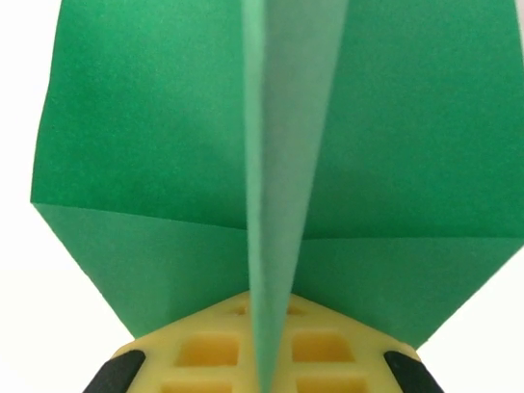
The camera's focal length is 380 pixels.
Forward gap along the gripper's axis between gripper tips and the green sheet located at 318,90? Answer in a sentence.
In the gripper's forward direction, the gap from the tips to the green sheet located at 318,90 measures 0.8 centimeters.
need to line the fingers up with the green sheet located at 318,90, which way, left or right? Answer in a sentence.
In the photo, the green sheet located at 318,90 is found to the right of the gripper.
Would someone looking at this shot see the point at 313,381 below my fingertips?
Yes.
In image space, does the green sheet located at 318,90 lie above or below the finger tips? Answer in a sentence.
The green sheet located at 318,90 appears above the finger tips in the 2D image.
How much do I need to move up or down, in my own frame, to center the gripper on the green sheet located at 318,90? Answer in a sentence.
Seen from the wrist camera, the green sheet located at 318,90 sits off the gripper axis vertically, at 5.3 centimeters up.
